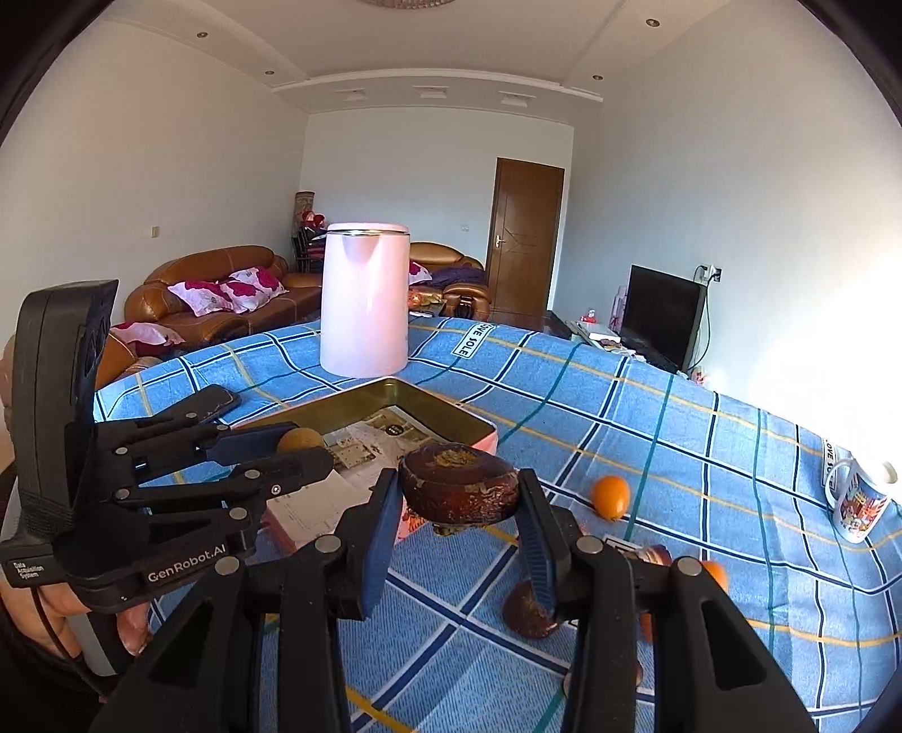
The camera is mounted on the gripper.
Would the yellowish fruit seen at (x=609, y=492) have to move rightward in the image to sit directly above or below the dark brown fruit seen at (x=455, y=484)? no
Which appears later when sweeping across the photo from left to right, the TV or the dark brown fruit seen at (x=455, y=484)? the TV
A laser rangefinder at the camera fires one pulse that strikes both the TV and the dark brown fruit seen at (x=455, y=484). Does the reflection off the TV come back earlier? no
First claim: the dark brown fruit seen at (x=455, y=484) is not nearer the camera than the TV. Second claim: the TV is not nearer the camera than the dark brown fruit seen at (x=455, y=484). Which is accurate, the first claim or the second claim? the second claim
